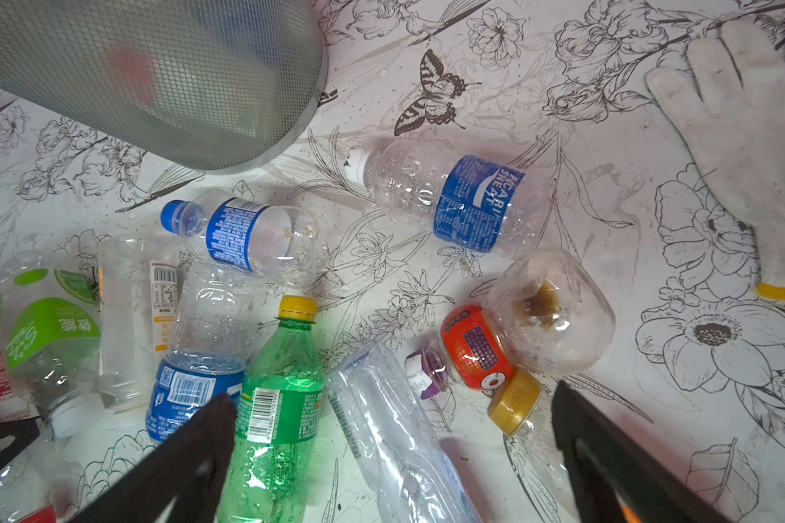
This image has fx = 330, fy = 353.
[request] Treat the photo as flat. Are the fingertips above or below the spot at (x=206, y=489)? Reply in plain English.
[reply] In the photo, the fingertips are above the spot at (x=206, y=489).
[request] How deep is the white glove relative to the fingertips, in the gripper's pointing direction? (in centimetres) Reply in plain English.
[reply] Along the tool axis, the white glove sits beyond the tool tip by 18.2 cm.
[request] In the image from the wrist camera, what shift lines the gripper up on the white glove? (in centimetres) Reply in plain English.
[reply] Aiming the tool tip at the white glove without moving forward requires 29.3 cm to the right and 1.7 cm up.
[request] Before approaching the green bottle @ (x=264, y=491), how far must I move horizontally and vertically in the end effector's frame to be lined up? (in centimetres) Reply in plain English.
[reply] The alignment correction needed for the green bottle @ (x=264, y=491) in the gripper frame is 8.7 cm to the left and 15.7 cm down.
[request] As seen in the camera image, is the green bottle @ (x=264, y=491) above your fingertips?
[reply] No.
